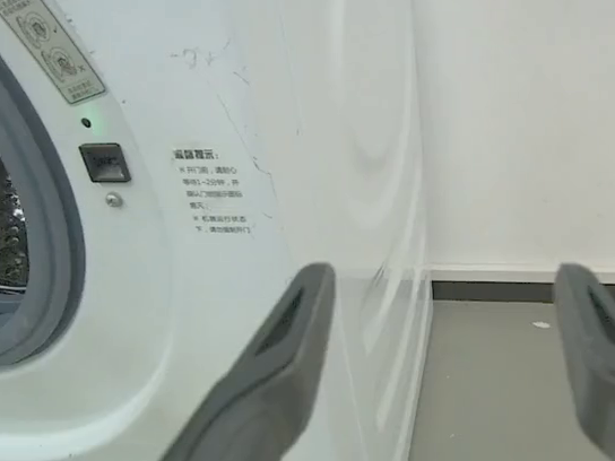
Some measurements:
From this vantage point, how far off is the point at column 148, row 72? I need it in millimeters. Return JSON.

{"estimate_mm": 271}

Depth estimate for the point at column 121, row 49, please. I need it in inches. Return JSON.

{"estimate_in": 10.6}

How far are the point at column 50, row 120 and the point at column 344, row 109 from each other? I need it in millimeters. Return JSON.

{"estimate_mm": 178}

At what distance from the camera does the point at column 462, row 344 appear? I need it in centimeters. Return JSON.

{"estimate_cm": 82.5}

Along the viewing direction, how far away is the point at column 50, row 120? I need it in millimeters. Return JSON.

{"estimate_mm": 328}

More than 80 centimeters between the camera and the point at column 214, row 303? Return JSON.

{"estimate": false}

